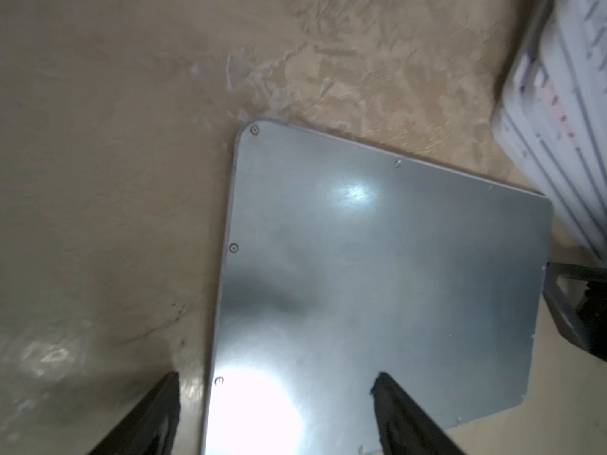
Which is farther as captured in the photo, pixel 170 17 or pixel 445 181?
pixel 445 181

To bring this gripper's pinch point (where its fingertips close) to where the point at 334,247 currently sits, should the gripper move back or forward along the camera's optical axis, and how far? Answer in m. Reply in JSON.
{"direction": "forward", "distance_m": 0.027}

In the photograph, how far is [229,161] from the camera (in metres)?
0.096

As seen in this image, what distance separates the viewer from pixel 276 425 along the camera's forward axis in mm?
115

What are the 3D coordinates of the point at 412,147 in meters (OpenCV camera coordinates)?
(0.057, -0.040, 0.141)

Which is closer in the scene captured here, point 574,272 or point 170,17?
point 170,17

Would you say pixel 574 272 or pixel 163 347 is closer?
pixel 163 347

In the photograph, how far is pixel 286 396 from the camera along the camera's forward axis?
0.116 m

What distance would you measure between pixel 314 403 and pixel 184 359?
6.5 centimetres

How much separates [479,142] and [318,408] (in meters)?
0.168

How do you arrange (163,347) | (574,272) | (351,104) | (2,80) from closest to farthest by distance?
(2,80) → (163,347) → (351,104) → (574,272)

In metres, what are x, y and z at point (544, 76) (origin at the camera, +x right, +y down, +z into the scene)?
(0.145, -0.086, 0.166)

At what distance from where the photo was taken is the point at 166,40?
82mm

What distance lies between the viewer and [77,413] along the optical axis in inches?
3.27

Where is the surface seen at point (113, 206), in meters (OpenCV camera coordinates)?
(-0.064, -0.007, 0.080)

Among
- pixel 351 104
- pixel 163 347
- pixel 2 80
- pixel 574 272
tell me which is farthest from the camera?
pixel 574 272

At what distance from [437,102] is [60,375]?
20.1 cm

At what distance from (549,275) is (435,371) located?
0.435ft

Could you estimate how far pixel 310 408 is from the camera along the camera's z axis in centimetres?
12.3

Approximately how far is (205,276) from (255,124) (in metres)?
0.060

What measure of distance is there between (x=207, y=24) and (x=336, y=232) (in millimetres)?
93

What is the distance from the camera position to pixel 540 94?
0.555 ft

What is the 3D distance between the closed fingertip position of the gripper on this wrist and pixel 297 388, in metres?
0.031

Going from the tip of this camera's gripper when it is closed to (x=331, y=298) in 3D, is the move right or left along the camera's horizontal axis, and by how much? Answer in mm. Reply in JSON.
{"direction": "right", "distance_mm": 21}

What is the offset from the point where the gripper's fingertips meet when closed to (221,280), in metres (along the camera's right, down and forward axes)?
(-0.025, -0.028, 0.003)

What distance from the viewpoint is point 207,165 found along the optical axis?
0.304 feet

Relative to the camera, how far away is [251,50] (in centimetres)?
9.5
